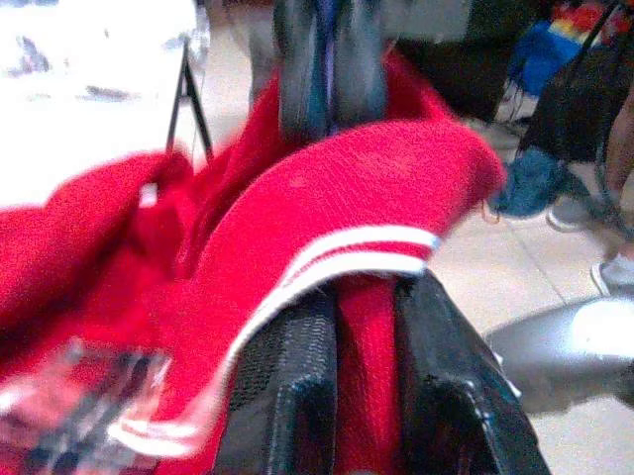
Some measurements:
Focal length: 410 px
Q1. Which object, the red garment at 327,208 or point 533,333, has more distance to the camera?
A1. point 533,333

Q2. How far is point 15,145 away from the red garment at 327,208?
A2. ~52.6 centimeters

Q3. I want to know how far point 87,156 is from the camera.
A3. ~43.3 centimeters

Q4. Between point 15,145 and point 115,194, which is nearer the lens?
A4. point 115,194

